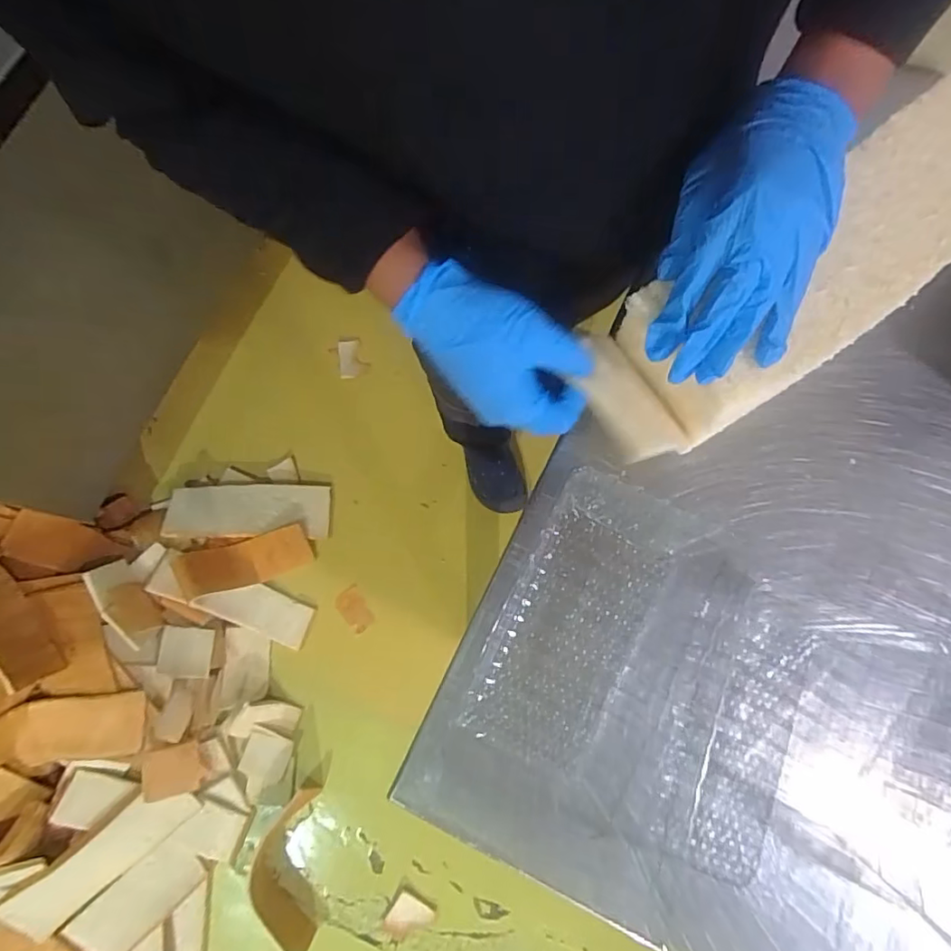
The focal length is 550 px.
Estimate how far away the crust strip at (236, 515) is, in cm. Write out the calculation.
Edge pixels: (166, 511), (331, 511)
Actual size ≈ 36.8 cm
Apparent size = 331 − 166 = 165 px
Distance from the camera = focal length × actual size / apparent size = 550 × 36.8 / 165 = 122.7 cm
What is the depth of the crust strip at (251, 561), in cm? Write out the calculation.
Edge pixels: (176, 579), (312, 544)
Actual size ≈ 30.3 cm
Apparent size = √((312 − 176)² + (579 − 544)²) = 140 px
Distance from the camera = focal length × actual size / apparent size = 550 × 30.3 / 140 = 119.0 cm
